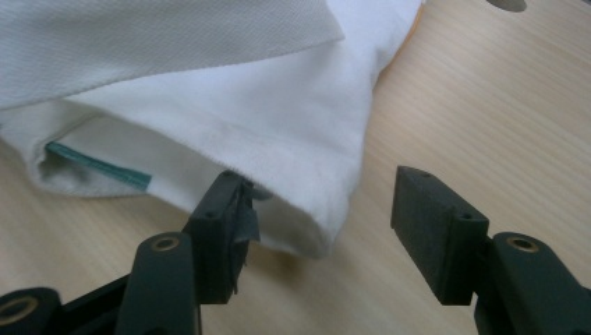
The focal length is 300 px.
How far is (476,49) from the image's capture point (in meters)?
0.235

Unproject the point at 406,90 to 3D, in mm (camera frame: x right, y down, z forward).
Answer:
(73, -50, 197)

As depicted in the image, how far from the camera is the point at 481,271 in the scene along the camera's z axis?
0.069 metres

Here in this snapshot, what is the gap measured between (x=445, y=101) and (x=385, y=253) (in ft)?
0.385

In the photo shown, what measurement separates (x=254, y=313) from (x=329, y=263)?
3.7cm

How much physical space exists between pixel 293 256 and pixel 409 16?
0.600 feet

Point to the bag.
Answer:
(307, 210)

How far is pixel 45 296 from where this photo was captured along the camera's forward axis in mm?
55

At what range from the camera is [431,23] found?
0.797 ft

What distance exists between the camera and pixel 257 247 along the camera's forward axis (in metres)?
0.126

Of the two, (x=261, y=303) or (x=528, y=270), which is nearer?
(x=528, y=270)

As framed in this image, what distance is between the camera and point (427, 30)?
23.7cm

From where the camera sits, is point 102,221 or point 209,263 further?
point 102,221

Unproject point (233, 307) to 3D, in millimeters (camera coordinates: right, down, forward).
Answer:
(-24, 54, 117)

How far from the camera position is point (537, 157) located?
18.7 centimetres

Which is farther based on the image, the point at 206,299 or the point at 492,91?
the point at 492,91

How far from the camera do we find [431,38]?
23.2 centimetres
